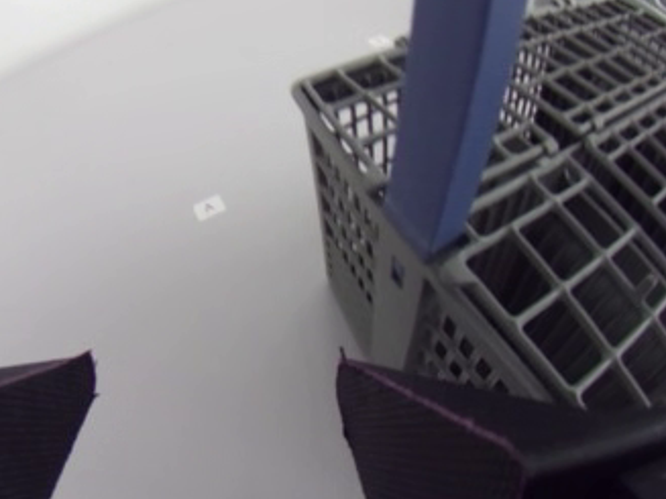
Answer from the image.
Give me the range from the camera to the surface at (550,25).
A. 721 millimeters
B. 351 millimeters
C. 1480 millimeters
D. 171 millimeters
D. 171 millimeters
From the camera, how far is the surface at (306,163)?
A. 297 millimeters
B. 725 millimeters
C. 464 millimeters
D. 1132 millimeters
A. 297 millimeters
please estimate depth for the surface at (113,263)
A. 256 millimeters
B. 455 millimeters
A. 256 millimeters
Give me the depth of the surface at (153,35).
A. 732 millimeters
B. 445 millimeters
B. 445 millimeters
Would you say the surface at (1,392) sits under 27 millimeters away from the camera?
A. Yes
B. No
B. No
